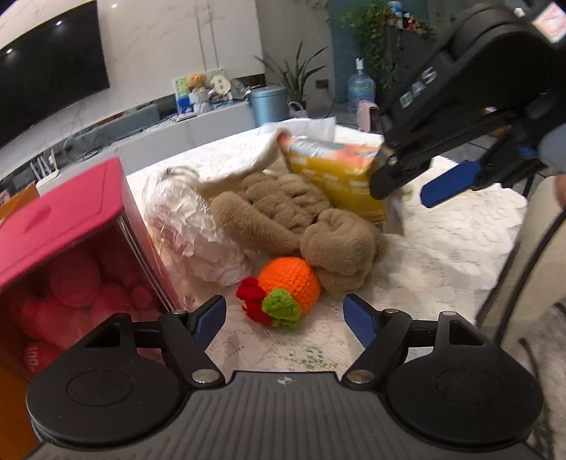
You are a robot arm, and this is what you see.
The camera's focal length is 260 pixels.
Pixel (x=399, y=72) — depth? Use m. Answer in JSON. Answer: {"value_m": 2.161}
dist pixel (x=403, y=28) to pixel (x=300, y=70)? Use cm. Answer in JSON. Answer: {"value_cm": 147.1}
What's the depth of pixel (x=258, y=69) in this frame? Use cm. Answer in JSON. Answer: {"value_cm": 174.8}
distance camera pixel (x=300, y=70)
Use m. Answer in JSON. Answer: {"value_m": 1.710}
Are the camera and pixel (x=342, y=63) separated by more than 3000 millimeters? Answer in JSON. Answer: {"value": false}
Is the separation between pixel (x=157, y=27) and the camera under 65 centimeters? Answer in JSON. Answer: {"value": false}
